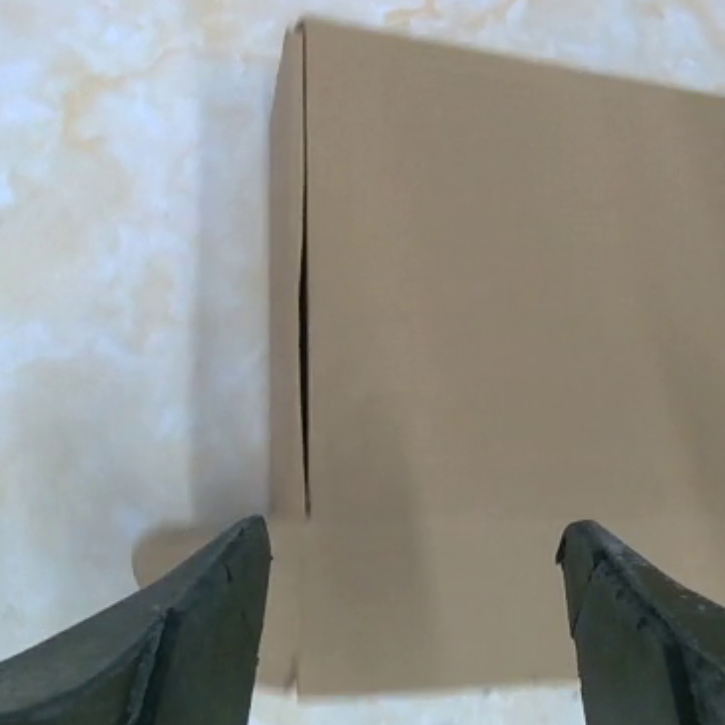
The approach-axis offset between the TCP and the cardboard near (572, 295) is 148 mm.
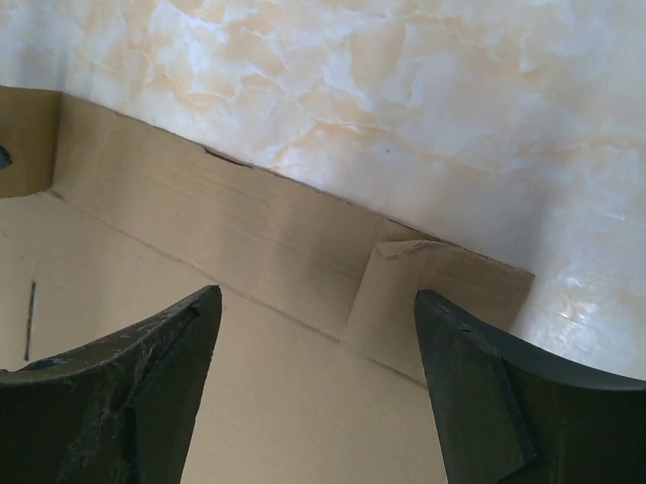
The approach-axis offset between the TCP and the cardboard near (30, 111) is 102 mm.
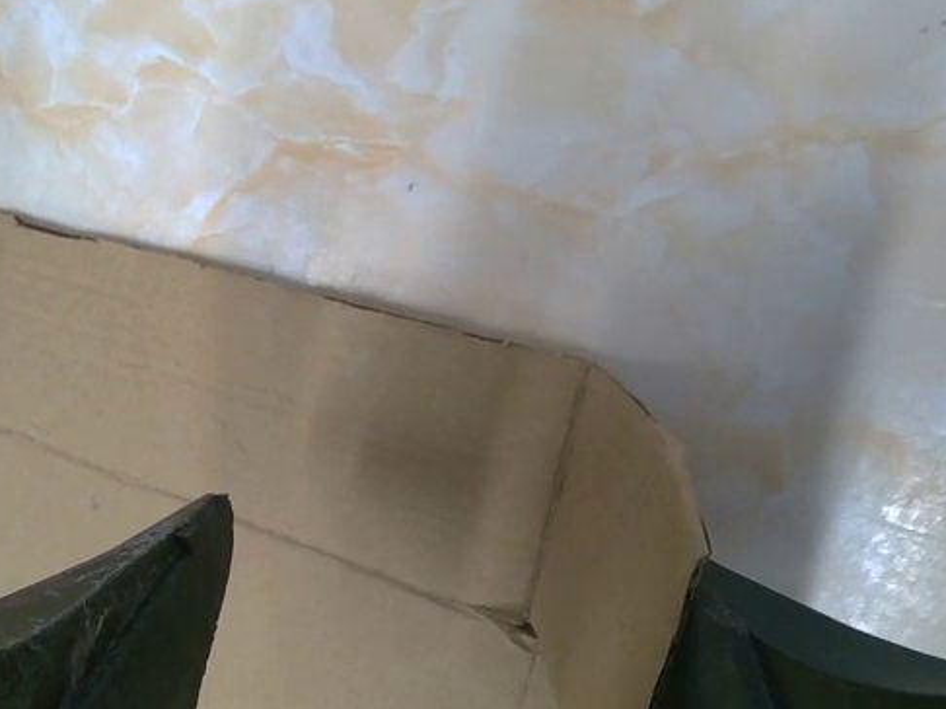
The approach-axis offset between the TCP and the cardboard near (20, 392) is 58 mm.
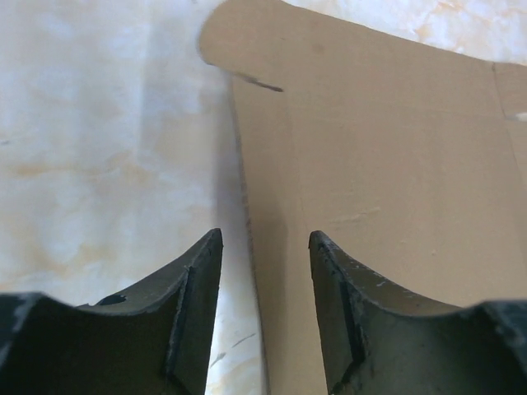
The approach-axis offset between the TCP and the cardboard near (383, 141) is 134 mm.
